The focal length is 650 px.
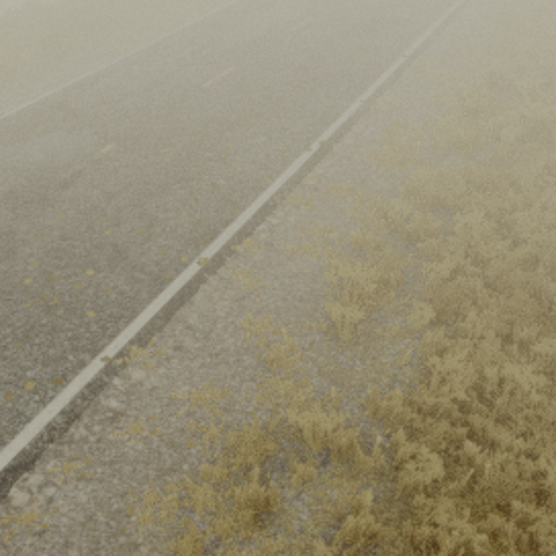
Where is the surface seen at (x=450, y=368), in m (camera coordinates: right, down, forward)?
(1.90, 1.03, 7.04)

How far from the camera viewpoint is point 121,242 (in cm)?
1019

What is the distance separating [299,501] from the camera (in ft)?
20.0

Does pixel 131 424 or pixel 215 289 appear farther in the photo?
pixel 215 289

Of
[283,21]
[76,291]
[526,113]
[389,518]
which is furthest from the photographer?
[283,21]

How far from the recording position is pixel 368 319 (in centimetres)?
857

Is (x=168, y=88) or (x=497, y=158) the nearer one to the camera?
(x=497, y=158)

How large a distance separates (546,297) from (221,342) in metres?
4.49

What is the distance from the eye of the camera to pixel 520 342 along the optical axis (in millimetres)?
8067

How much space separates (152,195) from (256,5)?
13.8 m

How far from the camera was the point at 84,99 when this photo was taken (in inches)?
629

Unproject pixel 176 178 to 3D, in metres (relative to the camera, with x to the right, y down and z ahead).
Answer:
(-1.76, -1.62, 11.99)

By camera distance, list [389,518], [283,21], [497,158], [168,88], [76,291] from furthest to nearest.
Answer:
1. [283,21]
2. [168,88]
3. [497,158]
4. [76,291]
5. [389,518]

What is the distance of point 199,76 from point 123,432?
1166cm

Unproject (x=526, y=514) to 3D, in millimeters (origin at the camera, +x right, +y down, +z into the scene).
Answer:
(2364, 2250, 5859)

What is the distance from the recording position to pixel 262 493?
5875 mm

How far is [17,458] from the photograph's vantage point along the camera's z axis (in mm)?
6625

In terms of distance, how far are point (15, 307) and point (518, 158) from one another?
915 cm

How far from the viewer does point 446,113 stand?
14721mm

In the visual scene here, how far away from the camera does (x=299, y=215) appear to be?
36.5ft

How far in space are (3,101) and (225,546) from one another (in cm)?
1440

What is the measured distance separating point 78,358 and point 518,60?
13288 millimetres

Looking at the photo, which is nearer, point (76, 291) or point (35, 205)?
point (76, 291)
